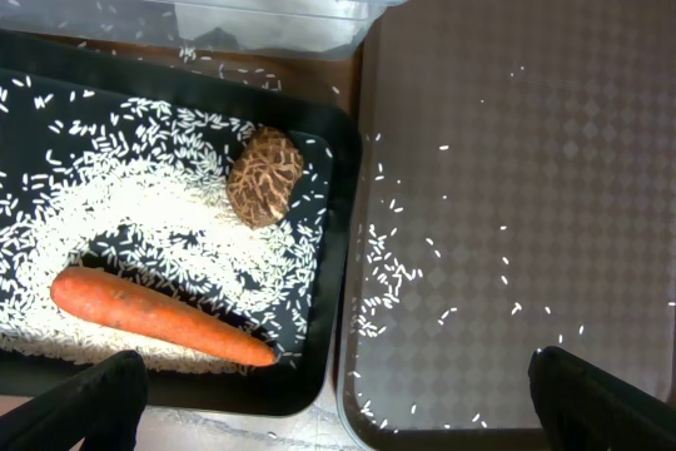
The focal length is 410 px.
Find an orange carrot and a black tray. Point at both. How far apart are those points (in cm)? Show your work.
Orange carrot: at (93, 295), depth ~ 22.8 cm
Black tray: at (277, 390), depth ~ 26.4 cm
Offset in the image plane ~ 12.0 cm
Depth offset = 26.4 - 22.8 = 3.6 cm
Total distance = sqrt(offset in the image plane**2 + depth offset**2) = sqrt(12.0**2 + 3.6**2) = 12.5 cm
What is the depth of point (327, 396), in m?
0.281
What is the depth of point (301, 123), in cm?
27.0
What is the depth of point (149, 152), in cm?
26.0
